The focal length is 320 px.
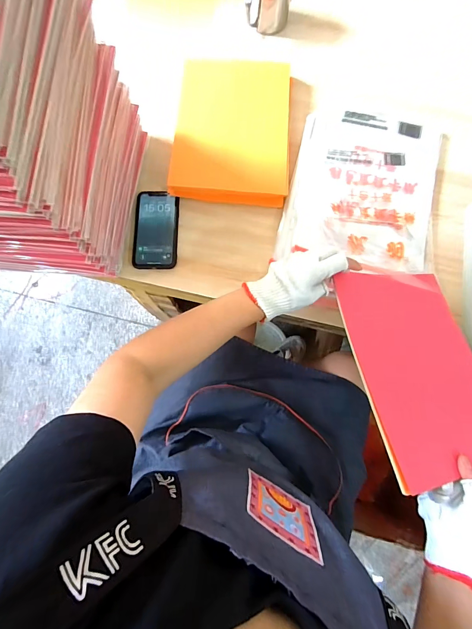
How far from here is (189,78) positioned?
63.0cm

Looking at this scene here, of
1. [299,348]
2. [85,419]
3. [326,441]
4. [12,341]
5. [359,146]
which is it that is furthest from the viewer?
[12,341]

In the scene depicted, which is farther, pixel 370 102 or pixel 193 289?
pixel 370 102

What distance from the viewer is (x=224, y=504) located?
27.1 cm

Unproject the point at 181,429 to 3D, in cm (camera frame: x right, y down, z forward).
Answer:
(-8.7, 18.3, 51.2)

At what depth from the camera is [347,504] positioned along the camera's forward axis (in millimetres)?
508

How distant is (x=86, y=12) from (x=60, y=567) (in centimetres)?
54.9

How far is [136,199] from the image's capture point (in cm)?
58.5

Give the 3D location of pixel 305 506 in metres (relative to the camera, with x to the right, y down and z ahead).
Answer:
(0.077, 0.211, 0.353)

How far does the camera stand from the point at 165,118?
658 millimetres

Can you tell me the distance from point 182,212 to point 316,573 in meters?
0.546

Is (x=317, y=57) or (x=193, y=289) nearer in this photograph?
(x=193, y=289)

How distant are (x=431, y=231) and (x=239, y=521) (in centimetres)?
57.2

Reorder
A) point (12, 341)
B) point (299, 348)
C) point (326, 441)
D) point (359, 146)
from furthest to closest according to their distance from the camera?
point (12, 341) → point (299, 348) → point (359, 146) → point (326, 441)

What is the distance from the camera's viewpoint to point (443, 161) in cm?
61.8

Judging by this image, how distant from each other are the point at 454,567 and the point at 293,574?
254mm

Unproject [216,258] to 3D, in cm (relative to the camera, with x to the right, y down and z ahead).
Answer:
(-3.4, -10.1, 57.3)

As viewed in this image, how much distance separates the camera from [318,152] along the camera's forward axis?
613 millimetres

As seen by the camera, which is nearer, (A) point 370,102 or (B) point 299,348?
(A) point 370,102

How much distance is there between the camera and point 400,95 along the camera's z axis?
0.631 meters

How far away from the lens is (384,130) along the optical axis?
2.043 ft

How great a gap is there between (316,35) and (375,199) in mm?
427

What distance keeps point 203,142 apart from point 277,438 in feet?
1.808
